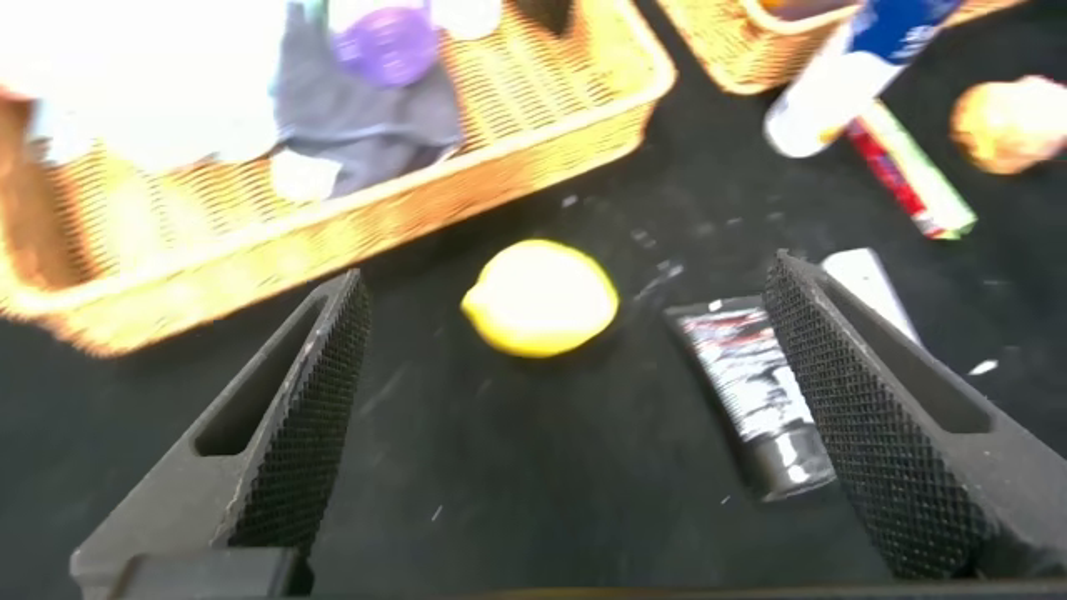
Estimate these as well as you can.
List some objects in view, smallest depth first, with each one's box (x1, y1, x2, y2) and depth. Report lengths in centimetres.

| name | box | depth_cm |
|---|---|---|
| white plastic object | [0, 0, 288, 173] | 29.3 |
| gray cloth | [275, 2, 462, 197] | 30.2 |
| yellow lemon | [460, 240, 619, 358] | 30.3 |
| purple ball | [333, 7, 438, 87] | 32.2 |
| wicker basket | [0, 0, 675, 355] | 32.8 |
| white plastic object | [270, 150, 342, 202] | 33.2 |
| white blue bottle | [765, 0, 962, 158] | 34.0 |
| black clear tube | [665, 297, 835, 500] | 34.5 |
| white plastic object | [822, 248, 922, 345] | 39.1 |
| wicker basket | [659, 0, 1024, 95] | 41.6 |

